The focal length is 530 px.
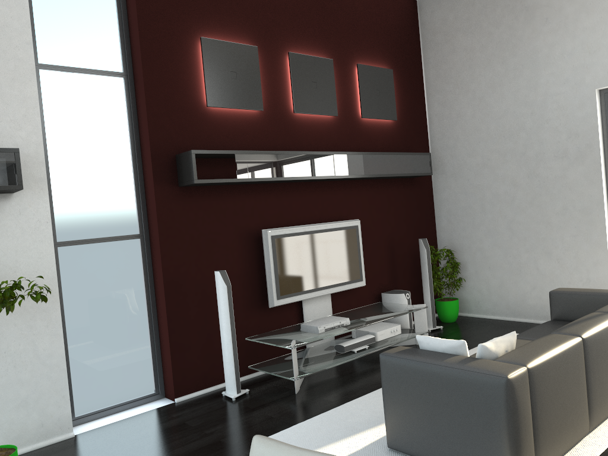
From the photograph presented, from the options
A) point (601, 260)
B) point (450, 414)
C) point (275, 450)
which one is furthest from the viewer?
point (601, 260)

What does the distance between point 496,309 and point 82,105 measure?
18.1 ft

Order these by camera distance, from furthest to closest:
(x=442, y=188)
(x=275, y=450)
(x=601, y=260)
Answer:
(x=442, y=188) > (x=601, y=260) > (x=275, y=450)

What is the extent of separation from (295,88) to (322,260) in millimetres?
1945

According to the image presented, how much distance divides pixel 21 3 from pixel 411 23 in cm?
508

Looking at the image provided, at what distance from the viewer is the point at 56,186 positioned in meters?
4.46

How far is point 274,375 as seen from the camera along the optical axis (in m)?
5.39

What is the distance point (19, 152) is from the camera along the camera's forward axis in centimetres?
381

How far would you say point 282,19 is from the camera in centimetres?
586

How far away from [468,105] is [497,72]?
552 mm

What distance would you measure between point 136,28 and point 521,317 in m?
5.57

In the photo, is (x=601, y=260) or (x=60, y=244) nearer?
(x=60, y=244)

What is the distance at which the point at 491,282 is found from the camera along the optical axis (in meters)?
7.00

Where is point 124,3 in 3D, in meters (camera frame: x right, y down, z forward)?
(-1.67, -2.09, 4.89)

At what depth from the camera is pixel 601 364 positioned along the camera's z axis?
3574mm

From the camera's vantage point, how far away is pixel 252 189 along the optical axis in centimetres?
551

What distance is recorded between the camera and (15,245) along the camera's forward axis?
4043mm

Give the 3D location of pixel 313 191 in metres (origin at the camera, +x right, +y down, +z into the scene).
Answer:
(0.11, -0.42, 6.06)

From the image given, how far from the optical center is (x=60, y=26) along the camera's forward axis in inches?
178

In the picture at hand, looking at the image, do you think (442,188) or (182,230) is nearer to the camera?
(182,230)

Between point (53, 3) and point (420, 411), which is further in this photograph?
point (53, 3)

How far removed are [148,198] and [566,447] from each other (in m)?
3.84

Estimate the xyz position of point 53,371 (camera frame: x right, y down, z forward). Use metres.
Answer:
(-1.99, 1.14, 4.18)
